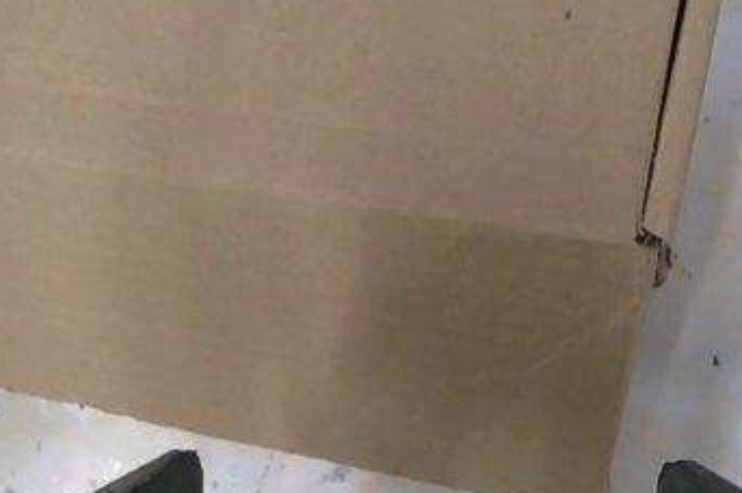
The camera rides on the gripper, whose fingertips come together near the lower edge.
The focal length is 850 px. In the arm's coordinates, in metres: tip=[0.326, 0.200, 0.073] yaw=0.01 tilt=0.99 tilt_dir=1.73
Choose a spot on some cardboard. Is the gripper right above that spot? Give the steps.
Cardboard: at (284, 150)
Where the gripper would land: (430, 488)
Gap right in the picture ≈ -0.024 m
Gap up in the picture ≈ 0.061 m
Picture right, in the arm's axes = (cos(yaw), sin(yaw)) = (cos(0.01), sin(0.01)) = (1.000, 0.010)
Picture up, in the arm's axes = (-sin(yaw), cos(yaw)) = (-0.010, 1.000)
Move = gap right × picture right + gap up × picture up = -0.024 × (1.000, 0.010) + 0.061 × (-0.010, 1.000) = (-0.025, 0.061) m
Goal = tip + move = (0.326, 0.200) + (-0.025, 0.061) = (0.301, 0.261) m
Length of the move = √((-0.025)² + 0.061²) = 0.066 m
Lined up (within 0.02 m)? 0.066 ≥ 0.02, so no
